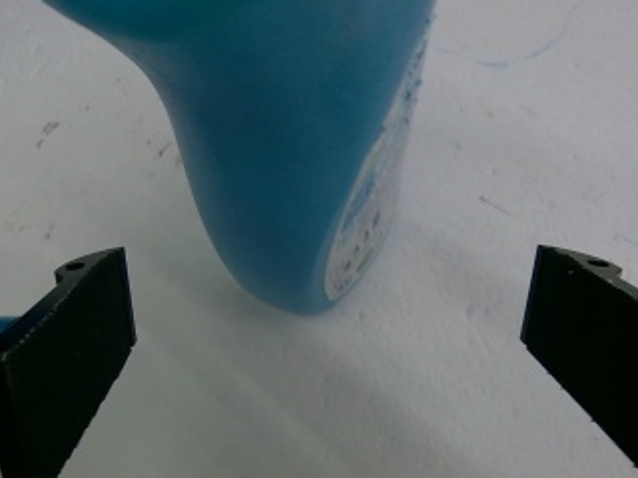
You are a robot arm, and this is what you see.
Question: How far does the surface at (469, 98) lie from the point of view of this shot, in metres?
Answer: About 0.206 metres from the camera.

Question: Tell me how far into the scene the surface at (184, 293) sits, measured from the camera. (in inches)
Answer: 7.0 inches or so.

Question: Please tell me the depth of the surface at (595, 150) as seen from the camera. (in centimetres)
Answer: The surface at (595, 150) sits about 19.5 centimetres away.

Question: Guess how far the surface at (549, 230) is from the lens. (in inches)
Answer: Depth: 7.2 inches.

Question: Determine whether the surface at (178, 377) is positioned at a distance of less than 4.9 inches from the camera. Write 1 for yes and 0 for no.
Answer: 0

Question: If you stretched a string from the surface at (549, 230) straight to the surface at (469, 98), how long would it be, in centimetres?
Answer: It comes to 7.0 centimetres.

